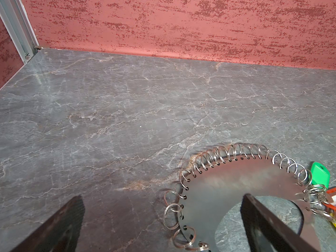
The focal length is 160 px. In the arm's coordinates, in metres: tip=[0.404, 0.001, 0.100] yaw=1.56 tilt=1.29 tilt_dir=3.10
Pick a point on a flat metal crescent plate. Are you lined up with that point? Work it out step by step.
Flat metal crescent plate: pixel (231, 183)
Going straight down, the gripper lands at: (150, 241)
Gap right in the picture ≈ 0.100 m
Gap up in the picture ≈ 0.057 m
Picture right, in the arm's axes = (cos(yaw), sin(yaw)) = (cos(1.56), sin(1.56)) = (0.011, 1.000)
Picture up, in the arm's axes = (-sin(yaw), cos(yaw)) = (-1.000, 0.011)
Move = gap right × picture right + gap up × picture up = 0.100 × (0.011, 1.000) + 0.057 × (-1.000, 0.011) = (-0.056, 0.101) m
Goal = tip + move = (0.404, 0.001) + (-0.056, 0.101) = (0.348, 0.102) m
Length of the move = √((-0.056)² + 0.101²) = 0.115 m
Lined up (within 0.02 m)? 0.115 ≥ 0.02, so no
